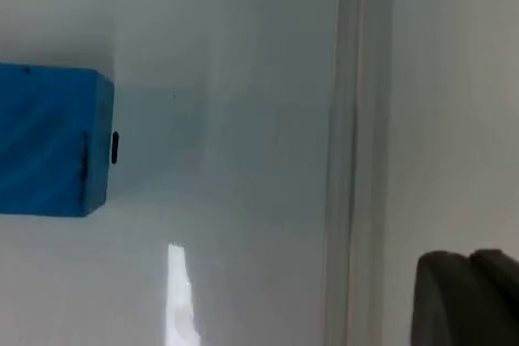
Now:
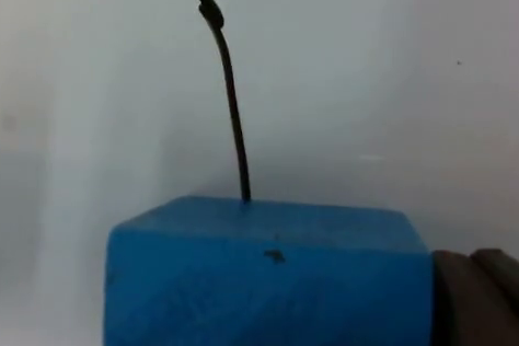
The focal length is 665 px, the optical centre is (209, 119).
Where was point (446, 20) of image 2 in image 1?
out of view
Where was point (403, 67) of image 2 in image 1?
out of view
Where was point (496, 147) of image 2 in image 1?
out of view
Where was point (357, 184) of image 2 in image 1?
out of view
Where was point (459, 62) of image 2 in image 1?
out of view
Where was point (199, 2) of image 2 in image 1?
out of view
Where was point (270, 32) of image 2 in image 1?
out of view
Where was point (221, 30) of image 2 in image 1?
out of view
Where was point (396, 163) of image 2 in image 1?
out of view
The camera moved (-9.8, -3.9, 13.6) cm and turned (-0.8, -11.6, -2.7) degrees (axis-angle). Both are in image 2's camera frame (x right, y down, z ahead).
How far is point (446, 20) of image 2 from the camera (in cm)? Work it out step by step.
Same point in image 1: out of view, so can't triangulate
Depth by eye ~ 15.1 cm
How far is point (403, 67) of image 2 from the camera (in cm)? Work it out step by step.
Same point in image 1: out of view, so can't triangulate
Depth by eye ~ 15.2 cm
